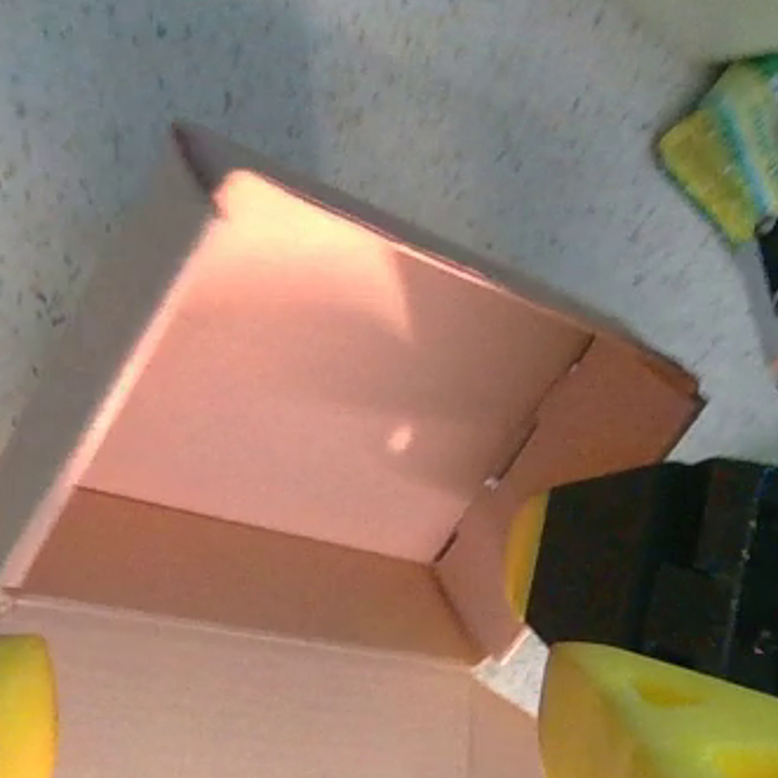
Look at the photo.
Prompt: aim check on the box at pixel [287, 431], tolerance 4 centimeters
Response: No.

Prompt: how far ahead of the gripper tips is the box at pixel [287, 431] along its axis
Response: Approximately 14.9 centimeters.

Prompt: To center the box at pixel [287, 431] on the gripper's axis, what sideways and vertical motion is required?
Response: Left by 0.3 centimeters and down by 6.2 centimeters.

